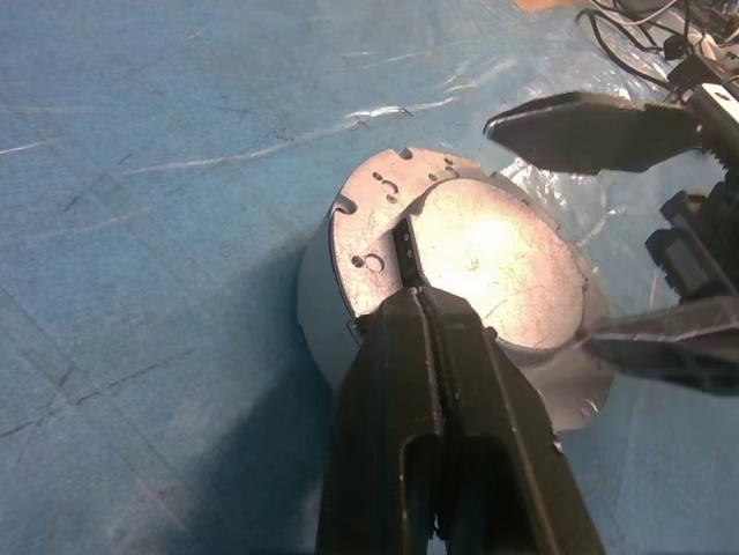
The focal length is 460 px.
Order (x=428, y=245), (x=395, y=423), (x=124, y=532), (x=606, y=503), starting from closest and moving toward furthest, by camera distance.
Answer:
(x=395, y=423), (x=124, y=532), (x=428, y=245), (x=606, y=503)

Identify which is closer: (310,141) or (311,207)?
(311,207)

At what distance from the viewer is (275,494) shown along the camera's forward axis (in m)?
0.105

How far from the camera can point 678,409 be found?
21.5 centimetres

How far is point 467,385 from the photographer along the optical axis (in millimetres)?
65

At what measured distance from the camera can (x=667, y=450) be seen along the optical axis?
0.636 ft

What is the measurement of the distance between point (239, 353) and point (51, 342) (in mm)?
42

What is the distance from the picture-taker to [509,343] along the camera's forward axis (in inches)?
4.30

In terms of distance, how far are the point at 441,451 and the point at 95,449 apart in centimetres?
7.4

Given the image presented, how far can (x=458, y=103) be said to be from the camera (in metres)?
0.277

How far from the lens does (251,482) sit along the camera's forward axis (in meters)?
0.104

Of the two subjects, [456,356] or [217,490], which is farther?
[217,490]

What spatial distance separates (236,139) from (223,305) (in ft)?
0.229

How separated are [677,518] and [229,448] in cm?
17.5

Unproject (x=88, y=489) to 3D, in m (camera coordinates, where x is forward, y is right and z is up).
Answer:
(0.088, -0.055, -0.041)

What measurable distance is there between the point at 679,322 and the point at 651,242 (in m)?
0.062

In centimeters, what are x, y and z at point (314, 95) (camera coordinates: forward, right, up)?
(20.2, -2.5, 8.3)

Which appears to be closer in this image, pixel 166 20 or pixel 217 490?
pixel 217 490

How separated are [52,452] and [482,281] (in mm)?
101

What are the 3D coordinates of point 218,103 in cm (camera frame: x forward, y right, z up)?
(16.8, -5.6, 6.6)

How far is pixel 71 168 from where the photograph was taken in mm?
124

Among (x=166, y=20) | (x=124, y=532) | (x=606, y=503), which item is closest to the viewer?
(x=124, y=532)

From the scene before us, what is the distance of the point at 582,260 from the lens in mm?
147
